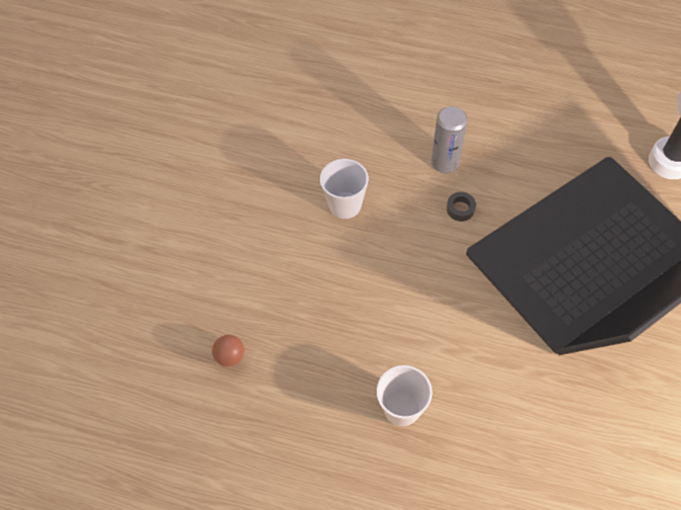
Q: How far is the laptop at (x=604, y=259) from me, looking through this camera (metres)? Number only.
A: 1.30
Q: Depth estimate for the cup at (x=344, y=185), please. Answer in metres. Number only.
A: 1.38
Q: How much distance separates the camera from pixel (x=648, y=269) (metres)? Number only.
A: 1.29
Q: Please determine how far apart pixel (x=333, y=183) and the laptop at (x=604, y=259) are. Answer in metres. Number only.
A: 0.49
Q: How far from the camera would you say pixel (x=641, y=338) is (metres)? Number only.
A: 1.24
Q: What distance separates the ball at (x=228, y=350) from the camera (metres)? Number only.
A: 1.20
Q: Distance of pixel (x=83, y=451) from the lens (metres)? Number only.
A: 1.17
